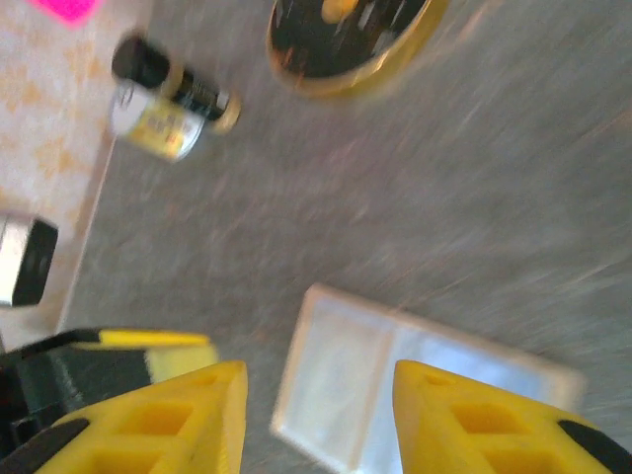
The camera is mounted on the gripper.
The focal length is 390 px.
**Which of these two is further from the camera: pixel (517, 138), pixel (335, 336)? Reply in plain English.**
For pixel (517, 138) versus pixel (335, 336), the deeper object is pixel (335, 336).

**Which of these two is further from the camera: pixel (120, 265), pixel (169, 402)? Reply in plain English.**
For pixel (120, 265) versus pixel (169, 402), the deeper object is pixel (120, 265).

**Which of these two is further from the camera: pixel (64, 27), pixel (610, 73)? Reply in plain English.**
For pixel (64, 27) versus pixel (610, 73), the deeper object is pixel (64, 27).

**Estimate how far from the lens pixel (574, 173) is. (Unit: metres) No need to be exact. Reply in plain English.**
The camera sees pixel (574, 173) at a depth of 0.20 m.

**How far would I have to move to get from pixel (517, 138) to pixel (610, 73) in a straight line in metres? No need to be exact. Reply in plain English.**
Between pixel (517, 138) and pixel (610, 73), the distance is 0.05 m.

